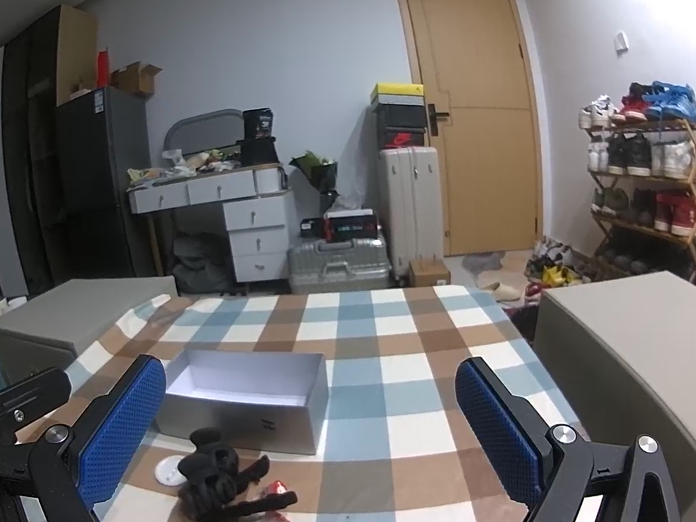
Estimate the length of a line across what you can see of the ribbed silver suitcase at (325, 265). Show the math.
Physical size ≈ 46.6 cm
Edges: (290, 268), (388, 261)
Size in pixels = √((388 − 290)² + (268 − 261)²) = 98 px
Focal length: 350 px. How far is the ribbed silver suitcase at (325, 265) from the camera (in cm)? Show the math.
Distance from the camera = focal length × physical size ÷ size in pixels = 350 × 46.6 ÷ 98 = 166.4 cm
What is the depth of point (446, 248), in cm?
229.2
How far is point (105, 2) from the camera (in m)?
1.936
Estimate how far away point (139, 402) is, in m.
0.088
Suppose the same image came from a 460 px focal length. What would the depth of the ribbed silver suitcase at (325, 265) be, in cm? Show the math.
Distance from the camera = focal length × physical size ÷ size in pixels = 460 × 46.6 ÷ 98 = 218.7 cm
